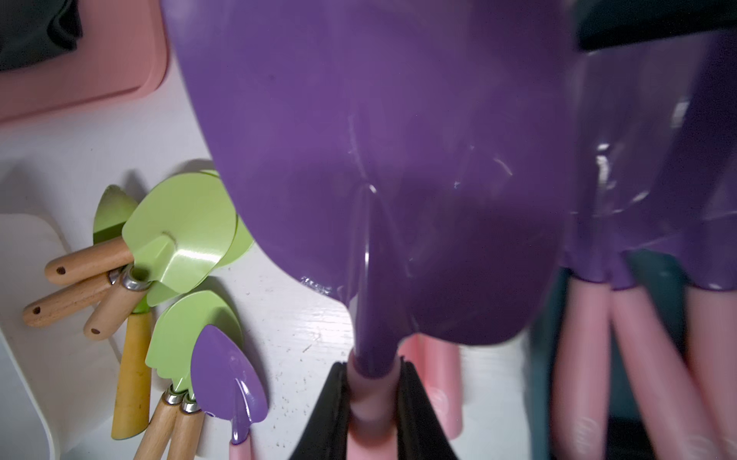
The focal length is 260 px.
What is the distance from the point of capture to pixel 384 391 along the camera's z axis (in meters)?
0.078

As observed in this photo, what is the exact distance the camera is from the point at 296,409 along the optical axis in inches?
8.90

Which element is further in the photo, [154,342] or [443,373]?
[154,342]

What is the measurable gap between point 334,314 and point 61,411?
0.260m

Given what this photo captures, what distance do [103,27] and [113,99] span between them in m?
0.053

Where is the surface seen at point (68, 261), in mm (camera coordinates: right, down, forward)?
(-244, 26, 209)

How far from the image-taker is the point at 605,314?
13.5 cm

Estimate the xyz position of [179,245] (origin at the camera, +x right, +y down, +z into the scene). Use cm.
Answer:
(-14.8, 1.3, 20.2)

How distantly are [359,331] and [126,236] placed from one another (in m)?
0.230

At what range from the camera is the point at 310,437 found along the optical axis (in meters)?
0.063

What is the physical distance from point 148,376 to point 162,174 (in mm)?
178

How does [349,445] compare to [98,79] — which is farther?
[98,79]

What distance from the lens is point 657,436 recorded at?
0.122 meters

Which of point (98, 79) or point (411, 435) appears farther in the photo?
point (98, 79)

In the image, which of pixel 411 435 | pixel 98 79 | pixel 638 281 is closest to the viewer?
pixel 411 435

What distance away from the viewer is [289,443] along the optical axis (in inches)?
9.24

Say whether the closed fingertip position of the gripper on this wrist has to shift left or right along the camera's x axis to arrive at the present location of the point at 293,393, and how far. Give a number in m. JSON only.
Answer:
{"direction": "left", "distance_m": 0.066}

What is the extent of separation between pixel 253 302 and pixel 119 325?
0.128 m

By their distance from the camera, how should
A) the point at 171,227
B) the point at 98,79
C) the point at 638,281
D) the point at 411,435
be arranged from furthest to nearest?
1. the point at 98,79
2. the point at 171,227
3. the point at 638,281
4. the point at 411,435

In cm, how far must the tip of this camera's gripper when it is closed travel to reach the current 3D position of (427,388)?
8.1

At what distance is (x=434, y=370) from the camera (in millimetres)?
155

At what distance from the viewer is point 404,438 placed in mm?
68

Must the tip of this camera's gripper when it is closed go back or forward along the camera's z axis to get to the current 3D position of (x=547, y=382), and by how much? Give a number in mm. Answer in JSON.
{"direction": "forward", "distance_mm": 61}

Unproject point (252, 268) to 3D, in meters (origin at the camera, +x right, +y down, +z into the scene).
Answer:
(-0.097, 0.032, 0.214)

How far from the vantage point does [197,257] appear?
8.11 inches

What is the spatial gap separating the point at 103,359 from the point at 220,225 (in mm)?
212

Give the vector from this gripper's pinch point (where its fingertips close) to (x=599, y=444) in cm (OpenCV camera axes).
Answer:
(11.6, 5.1, 3.5)
